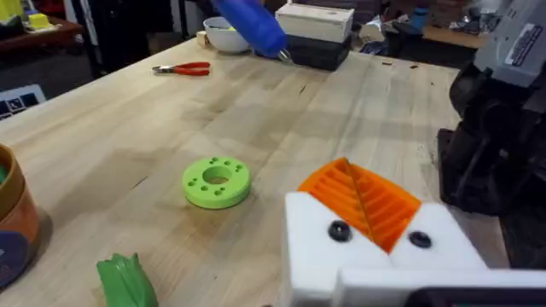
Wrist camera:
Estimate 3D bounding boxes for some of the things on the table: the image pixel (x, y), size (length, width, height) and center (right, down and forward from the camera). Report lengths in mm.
- green plastic object: [212, 182], [84, 80, 22], [-74, 41, 407] mm

